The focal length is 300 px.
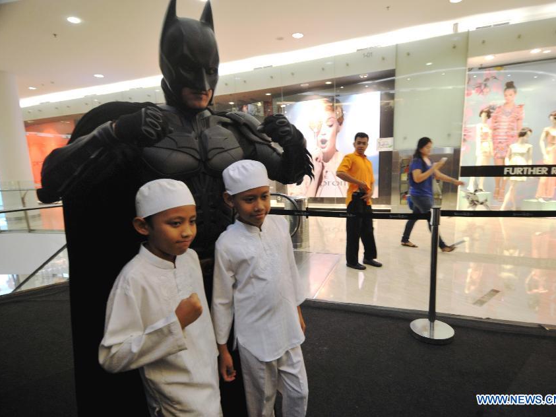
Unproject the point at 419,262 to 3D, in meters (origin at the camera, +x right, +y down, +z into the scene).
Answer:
(2.00, 0.77, 4.26)

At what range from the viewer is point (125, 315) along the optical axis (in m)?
0.91

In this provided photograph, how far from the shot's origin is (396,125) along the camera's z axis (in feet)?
21.8

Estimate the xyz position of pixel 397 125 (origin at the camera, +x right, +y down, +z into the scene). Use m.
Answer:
(2.64, -1.83, 6.65)

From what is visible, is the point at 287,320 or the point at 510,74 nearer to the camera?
the point at 287,320

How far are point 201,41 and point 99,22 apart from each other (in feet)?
17.6

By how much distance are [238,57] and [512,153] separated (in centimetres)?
637

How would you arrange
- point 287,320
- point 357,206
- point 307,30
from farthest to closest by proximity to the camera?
point 307,30 → point 357,206 → point 287,320

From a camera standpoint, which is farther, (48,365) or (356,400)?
(48,365)

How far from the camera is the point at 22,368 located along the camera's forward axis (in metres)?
2.45

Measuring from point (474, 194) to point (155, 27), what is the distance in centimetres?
734

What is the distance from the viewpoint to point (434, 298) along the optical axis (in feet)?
8.15

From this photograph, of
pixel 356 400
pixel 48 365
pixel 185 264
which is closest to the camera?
pixel 185 264

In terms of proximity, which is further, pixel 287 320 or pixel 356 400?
pixel 356 400

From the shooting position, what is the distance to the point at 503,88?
6140 mm

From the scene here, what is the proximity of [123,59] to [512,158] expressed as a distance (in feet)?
28.5

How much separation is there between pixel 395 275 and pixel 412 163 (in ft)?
5.08

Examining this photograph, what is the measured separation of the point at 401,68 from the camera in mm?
6324

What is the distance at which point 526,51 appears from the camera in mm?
5577

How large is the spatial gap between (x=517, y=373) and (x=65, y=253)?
22.0ft

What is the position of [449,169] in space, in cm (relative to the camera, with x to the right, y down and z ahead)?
(352, -80, 616)

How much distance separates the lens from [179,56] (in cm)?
122

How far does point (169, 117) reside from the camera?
4.40 feet
